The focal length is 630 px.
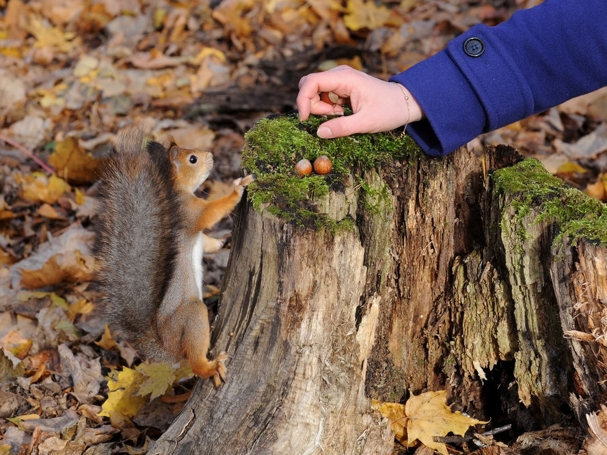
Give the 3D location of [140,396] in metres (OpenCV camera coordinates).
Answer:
(-0.63, 0.66, 2.45)

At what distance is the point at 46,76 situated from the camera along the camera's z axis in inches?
200

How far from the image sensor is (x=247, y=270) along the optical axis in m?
1.95

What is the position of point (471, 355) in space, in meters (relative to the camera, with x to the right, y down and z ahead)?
(0.58, 0.44, 2.17)

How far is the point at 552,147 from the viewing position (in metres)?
3.91

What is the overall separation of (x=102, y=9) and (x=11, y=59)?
0.92 metres

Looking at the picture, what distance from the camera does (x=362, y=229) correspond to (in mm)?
1964

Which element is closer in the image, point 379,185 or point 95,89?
point 379,185

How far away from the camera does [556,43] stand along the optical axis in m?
1.96

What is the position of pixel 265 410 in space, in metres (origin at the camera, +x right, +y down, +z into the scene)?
(-0.11, 0.54, 1.85)

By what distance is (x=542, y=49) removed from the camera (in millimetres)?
1966

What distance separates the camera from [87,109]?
15.3ft

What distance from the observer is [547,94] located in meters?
2.04

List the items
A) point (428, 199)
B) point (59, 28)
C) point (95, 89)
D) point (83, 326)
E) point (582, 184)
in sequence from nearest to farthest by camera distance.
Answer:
1. point (428, 199)
2. point (83, 326)
3. point (582, 184)
4. point (95, 89)
5. point (59, 28)

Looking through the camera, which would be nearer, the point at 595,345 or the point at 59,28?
the point at 595,345

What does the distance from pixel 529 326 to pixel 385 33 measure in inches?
138

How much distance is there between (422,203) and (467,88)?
0.39 meters

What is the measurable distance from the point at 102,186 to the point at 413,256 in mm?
1149

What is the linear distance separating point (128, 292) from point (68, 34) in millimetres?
4187

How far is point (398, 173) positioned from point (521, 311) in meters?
0.59

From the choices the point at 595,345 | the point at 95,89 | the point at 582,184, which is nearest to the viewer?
the point at 595,345

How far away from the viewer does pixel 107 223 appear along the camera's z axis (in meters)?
2.27

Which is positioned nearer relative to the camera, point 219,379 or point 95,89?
point 219,379
